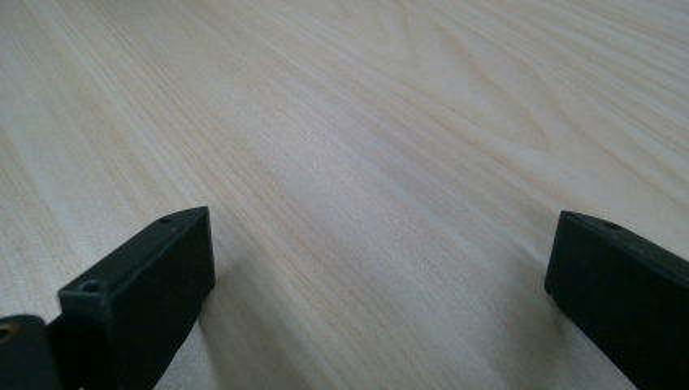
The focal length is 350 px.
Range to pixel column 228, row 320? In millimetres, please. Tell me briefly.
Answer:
Roughly 94 millimeters.
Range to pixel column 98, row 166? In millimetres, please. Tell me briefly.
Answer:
Roughly 115 millimeters.
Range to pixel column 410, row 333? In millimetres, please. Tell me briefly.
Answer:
Roughly 92 millimeters.
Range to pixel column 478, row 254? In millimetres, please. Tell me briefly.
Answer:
Roughly 102 millimeters.
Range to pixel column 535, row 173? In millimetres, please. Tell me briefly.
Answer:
Roughly 114 millimeters.
